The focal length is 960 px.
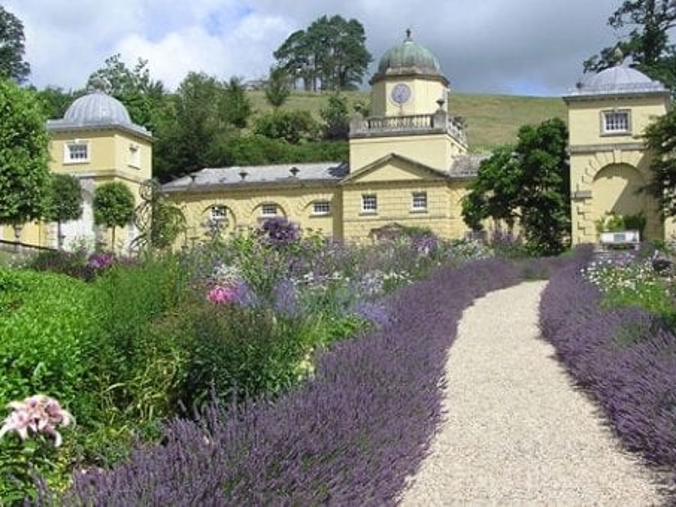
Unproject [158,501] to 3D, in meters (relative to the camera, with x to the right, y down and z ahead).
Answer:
(-0.60, 0.83, 3.19)

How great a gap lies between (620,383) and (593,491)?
2065mm

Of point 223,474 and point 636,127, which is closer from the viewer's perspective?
point 223,474

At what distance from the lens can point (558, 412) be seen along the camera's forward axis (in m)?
8.36

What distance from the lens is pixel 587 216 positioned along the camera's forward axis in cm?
3740

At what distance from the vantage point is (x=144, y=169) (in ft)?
149

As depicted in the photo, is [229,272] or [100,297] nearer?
[100,297]

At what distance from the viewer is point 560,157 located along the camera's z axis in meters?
39.1

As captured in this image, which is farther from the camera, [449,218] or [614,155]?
[449,218]

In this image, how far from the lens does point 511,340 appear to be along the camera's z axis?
13.1 meters

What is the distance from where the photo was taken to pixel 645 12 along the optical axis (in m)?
50.2

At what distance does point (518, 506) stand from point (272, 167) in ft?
146

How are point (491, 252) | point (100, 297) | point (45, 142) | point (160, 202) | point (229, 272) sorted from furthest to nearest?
point (491, 252) → point (160, 202) → point (45, 142) → point (229, 272) → point (100, 297)

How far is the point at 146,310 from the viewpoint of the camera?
7280 mm

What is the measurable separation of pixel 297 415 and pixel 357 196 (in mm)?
41947

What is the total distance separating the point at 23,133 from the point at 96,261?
4.52m

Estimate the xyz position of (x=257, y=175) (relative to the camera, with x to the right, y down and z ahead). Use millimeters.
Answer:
(-4084, -3970, 48672)

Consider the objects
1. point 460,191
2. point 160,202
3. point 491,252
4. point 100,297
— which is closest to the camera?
point 100,297

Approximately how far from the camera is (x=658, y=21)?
5008 centimetres

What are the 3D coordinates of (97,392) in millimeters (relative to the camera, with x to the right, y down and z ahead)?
(-1701, 988, 6763)

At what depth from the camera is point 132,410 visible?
671 centimetres

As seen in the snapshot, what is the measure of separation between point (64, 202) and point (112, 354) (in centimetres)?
3044

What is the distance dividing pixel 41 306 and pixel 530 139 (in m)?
32.1
